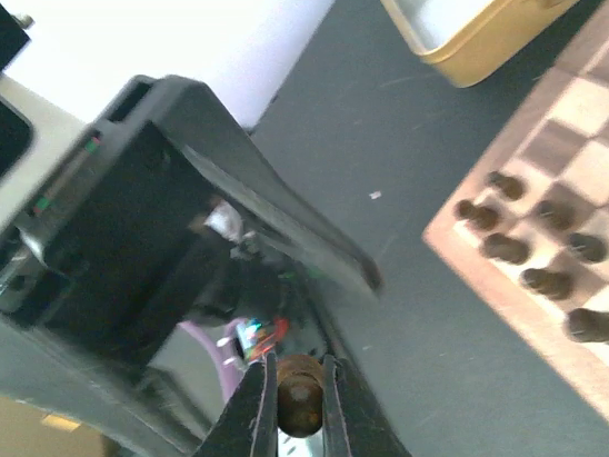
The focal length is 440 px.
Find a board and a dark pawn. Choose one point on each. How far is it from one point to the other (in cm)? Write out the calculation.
Board: at (571, 146), depth ≈ 26.2 cm
Dark pawn: at (586, 325), depth ≈ 19.5 cm
Difference in the image plane ≈ 10.1 cm
Depth difference = 26.2 - 19.5 = 6.7 cm
Straight-line distance = √(difference in the image plane² + depth difference²) = √(10.1² + 6.7²) = 12.1 cm
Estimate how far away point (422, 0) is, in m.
0.423
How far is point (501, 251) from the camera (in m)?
0.252
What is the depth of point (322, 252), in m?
0.122
